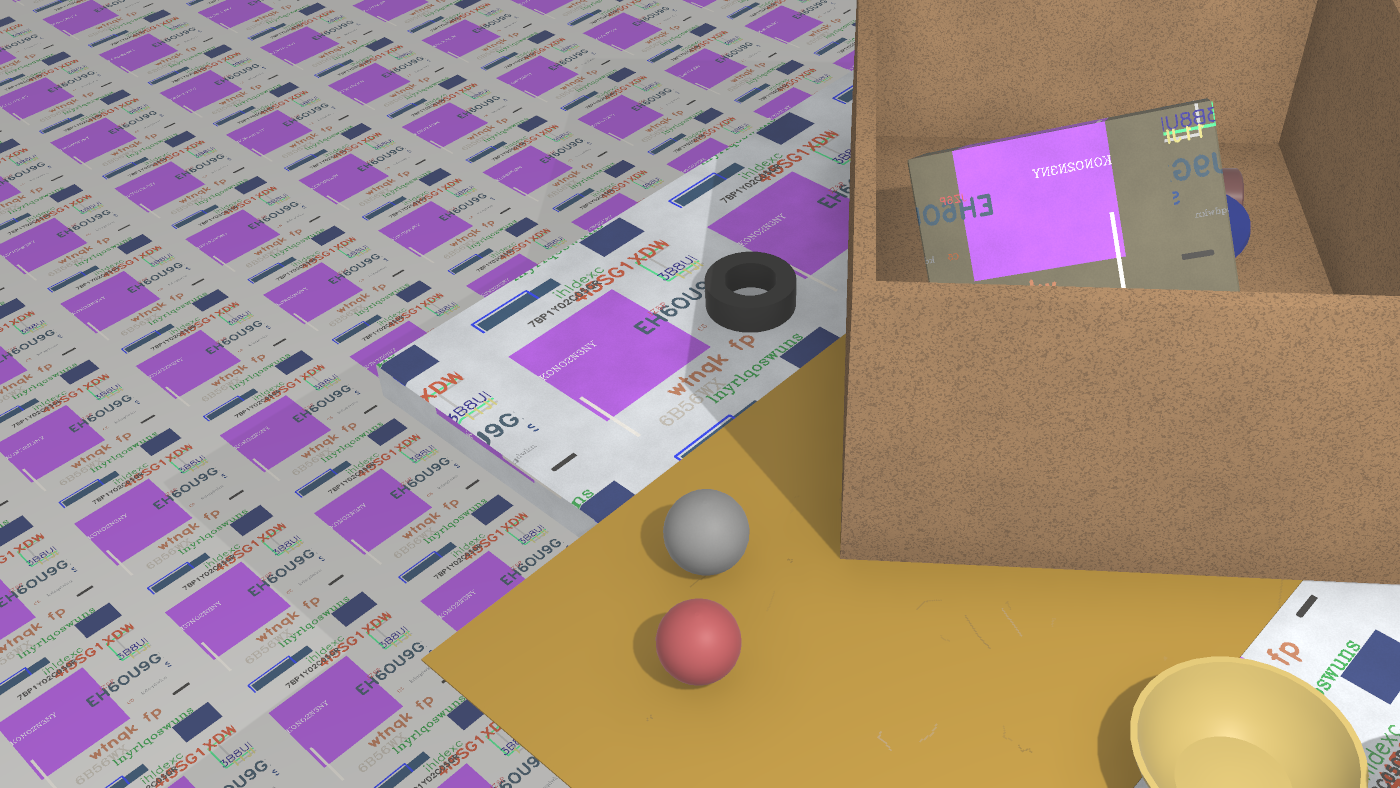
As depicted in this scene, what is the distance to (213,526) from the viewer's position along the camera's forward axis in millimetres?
1595

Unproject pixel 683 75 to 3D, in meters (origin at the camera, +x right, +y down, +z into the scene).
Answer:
(-0.026, -0.495, 2.274)

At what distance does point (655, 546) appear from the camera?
2.459ft

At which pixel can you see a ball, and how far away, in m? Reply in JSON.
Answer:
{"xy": [706, 532], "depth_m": 0.705}

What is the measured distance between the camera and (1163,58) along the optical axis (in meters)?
0.963

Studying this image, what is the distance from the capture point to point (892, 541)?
727 millimetres

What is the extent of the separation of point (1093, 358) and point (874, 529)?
146 millimetres

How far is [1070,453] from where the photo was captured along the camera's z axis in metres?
0.676

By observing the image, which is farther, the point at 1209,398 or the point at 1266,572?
the point at 1266,572

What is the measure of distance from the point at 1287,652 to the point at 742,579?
0.854ft

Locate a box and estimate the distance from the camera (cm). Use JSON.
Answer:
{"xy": [1082, 206], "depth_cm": 74.9}

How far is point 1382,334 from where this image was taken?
614mm

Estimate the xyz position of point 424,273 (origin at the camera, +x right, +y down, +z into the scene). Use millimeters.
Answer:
(-361, -158, 1920)

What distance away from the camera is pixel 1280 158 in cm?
98.5

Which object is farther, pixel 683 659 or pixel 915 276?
pixel 915 276

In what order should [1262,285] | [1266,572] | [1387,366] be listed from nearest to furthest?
[1387,366]
[1266,572]
[1262,285]

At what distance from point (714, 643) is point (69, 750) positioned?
3.183ft

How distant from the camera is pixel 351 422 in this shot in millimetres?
1711

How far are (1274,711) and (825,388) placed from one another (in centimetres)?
29.9
